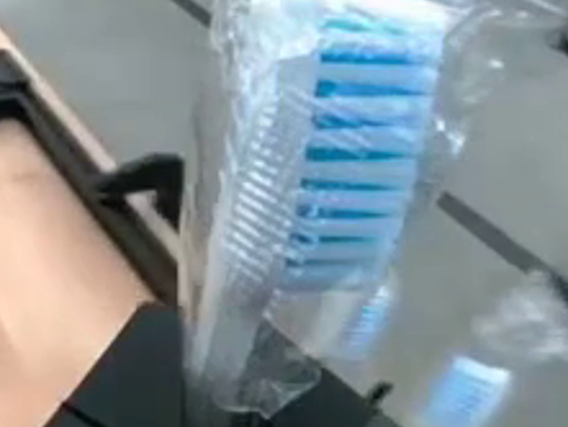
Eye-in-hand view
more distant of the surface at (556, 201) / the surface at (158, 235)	The surface at (556, 201)
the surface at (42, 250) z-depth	53 cm
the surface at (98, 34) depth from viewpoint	264 cm
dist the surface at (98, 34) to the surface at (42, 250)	223 cm
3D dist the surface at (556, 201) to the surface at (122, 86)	121 cm
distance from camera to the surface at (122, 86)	240 cm
